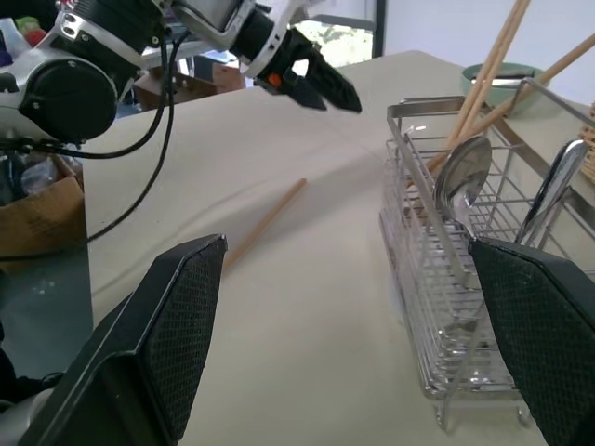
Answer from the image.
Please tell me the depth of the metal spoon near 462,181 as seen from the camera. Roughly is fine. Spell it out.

Twenty-one centimetres

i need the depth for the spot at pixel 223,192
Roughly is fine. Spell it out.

Forty-eight centimetres

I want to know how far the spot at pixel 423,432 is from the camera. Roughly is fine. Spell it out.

Twenty-four centimetres

